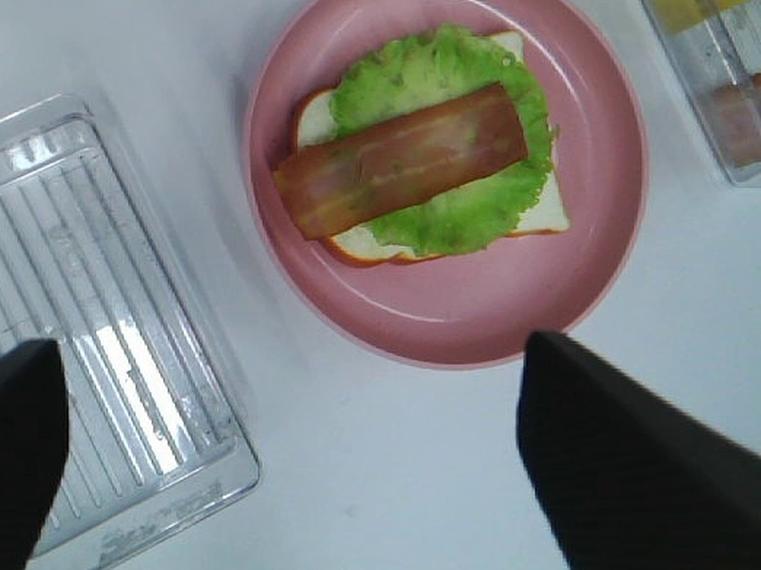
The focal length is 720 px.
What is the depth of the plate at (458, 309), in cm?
36.9
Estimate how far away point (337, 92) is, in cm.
36.1
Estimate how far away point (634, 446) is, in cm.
8.7
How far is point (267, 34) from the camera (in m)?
0.39
